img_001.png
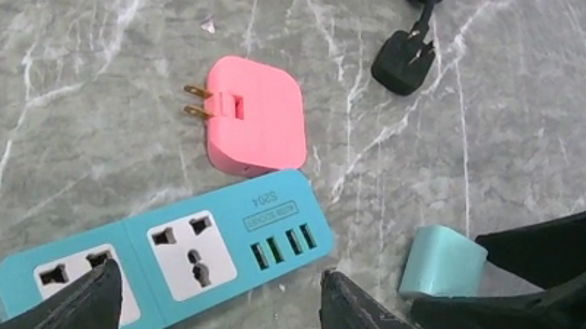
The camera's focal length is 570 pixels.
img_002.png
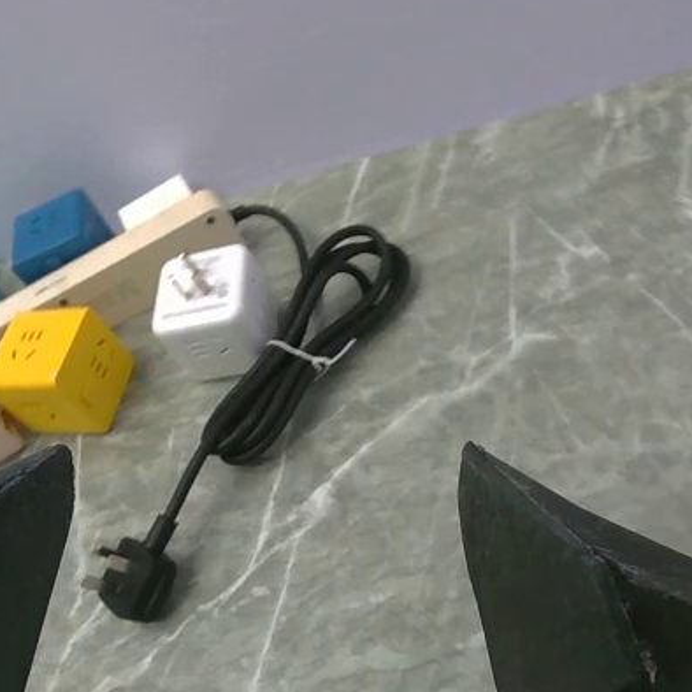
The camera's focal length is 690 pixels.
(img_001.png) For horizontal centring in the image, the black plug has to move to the left.
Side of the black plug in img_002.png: left.
